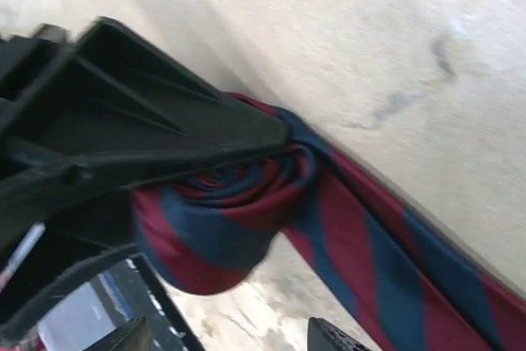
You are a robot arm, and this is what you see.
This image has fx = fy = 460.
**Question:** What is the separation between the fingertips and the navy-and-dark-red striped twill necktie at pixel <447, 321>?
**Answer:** ~76 millimetres

